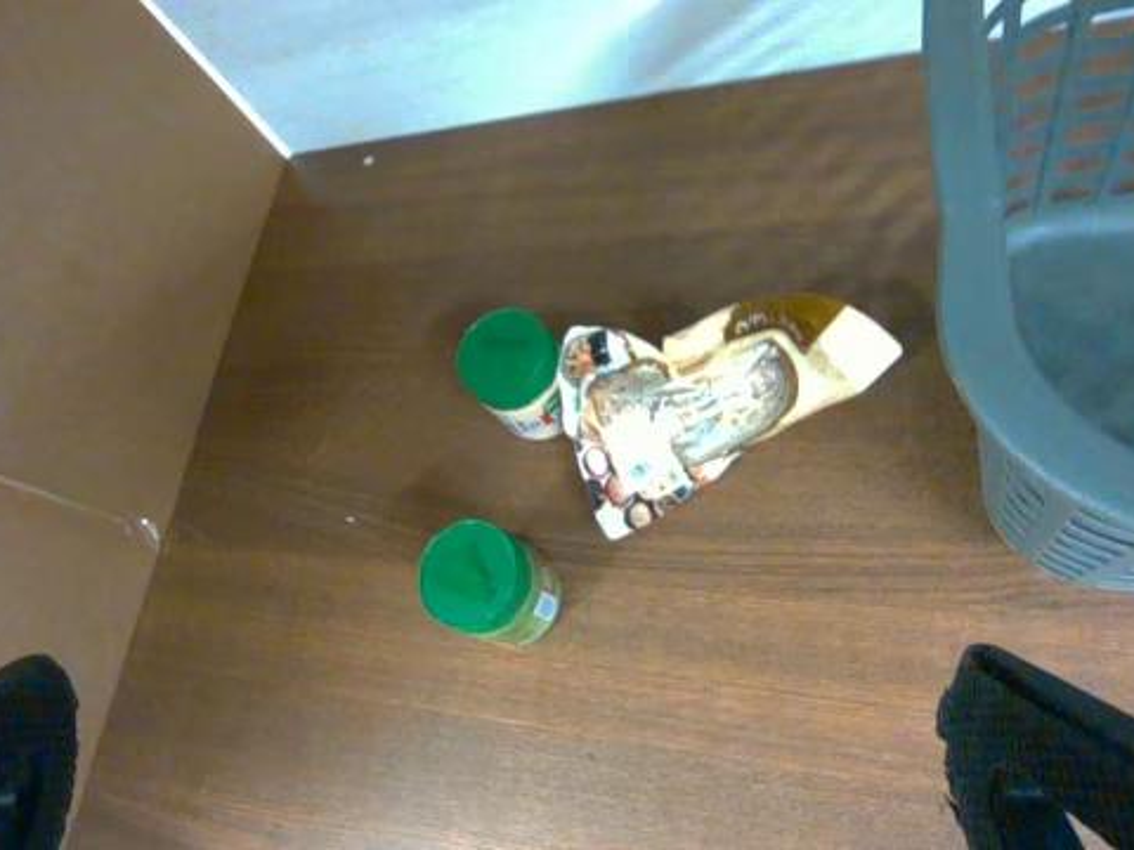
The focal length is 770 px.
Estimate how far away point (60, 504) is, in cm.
58.1
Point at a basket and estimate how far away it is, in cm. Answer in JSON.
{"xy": [1080, 138], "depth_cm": 42.6}
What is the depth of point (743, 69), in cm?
62.6
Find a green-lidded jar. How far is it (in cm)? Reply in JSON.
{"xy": [492, 589], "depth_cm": 45.2}
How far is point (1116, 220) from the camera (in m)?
0.456
